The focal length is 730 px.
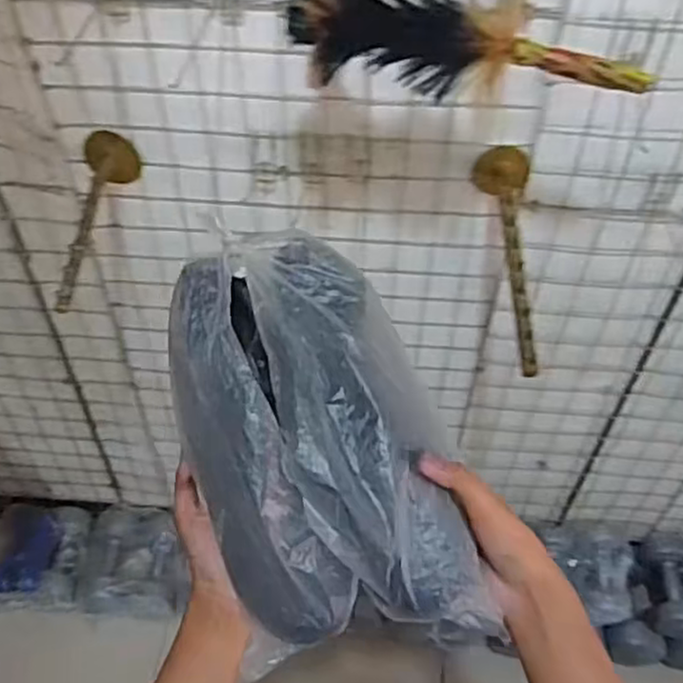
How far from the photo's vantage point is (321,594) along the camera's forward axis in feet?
1.49

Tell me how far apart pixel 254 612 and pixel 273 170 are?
64.5 cm

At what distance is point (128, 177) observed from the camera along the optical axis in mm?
990

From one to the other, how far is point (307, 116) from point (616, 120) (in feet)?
1.19

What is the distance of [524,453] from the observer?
1.39 meters

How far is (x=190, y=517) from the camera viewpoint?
0.53m

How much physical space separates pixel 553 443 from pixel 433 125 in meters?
0.69

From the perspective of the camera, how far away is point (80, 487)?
1.60 metres

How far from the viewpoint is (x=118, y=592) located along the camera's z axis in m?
1.47

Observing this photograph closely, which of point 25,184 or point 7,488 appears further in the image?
point 7,488

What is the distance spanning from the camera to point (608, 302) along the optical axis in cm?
109.8

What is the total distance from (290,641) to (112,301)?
83.3 cm

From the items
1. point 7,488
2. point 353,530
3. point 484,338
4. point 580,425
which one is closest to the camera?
point 353,530

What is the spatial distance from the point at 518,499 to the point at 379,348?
1084mm

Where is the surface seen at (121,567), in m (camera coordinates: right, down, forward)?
(-0.496, 0.510, 1.589)

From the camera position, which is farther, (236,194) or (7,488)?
(7,488)

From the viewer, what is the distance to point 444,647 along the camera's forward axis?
4.794 ft

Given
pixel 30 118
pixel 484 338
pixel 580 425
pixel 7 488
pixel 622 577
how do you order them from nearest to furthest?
1. pixel 30 118
2. pixel 484 338
3. pixel 580 425
4. pixel 622 577
5. pixel 7 488

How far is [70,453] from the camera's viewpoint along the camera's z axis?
1524mm

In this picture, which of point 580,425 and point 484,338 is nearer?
point 484,338

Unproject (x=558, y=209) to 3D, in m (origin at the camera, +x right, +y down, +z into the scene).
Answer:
(0.281, -0.168, 0.983)

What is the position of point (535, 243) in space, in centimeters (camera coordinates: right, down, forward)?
(26.4, -13.0, 102.3)

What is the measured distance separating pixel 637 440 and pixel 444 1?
35.98 inches
